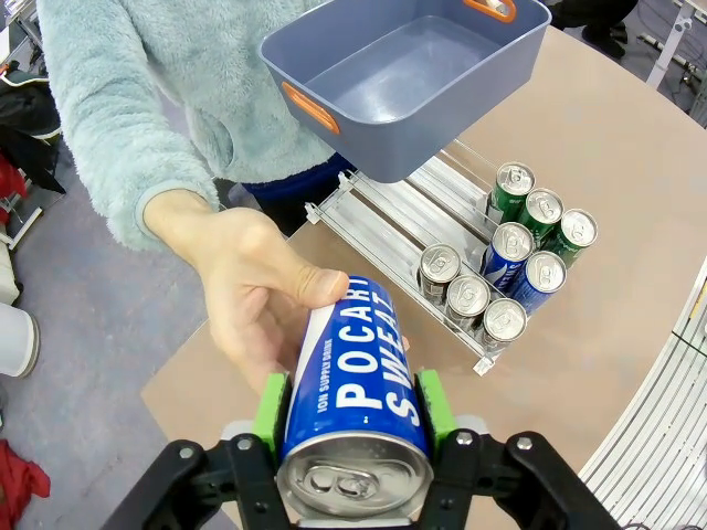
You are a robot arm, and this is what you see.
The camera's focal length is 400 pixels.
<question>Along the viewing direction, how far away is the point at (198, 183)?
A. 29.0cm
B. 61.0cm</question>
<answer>A</answer>
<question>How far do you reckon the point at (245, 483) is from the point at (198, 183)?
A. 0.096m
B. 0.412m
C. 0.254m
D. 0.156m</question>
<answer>C</answer>
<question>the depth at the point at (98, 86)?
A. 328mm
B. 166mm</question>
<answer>A</answer>
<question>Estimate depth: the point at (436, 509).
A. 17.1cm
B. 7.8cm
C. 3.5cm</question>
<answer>B</answer>
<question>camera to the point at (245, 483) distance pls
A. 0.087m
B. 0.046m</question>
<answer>A</answer>
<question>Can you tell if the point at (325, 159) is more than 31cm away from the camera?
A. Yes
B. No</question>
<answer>A</answer>
